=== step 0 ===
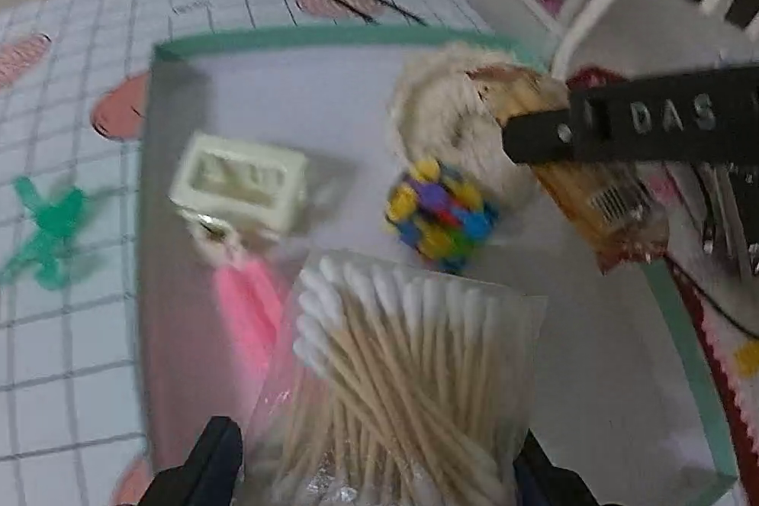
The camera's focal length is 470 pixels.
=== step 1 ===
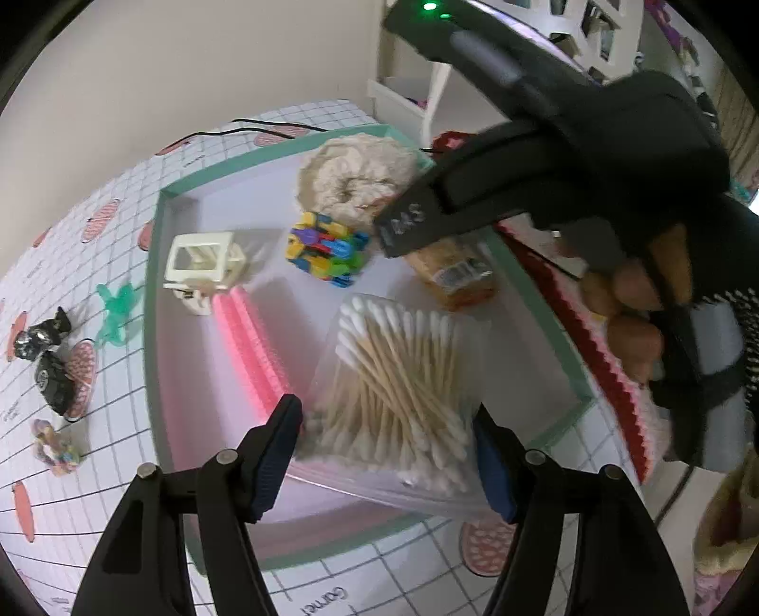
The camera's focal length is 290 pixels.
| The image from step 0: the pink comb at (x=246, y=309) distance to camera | 15.7 cm. |
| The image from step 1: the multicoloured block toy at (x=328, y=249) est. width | 3.4 cm. |
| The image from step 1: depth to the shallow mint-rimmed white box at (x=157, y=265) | 16.4 cm. |
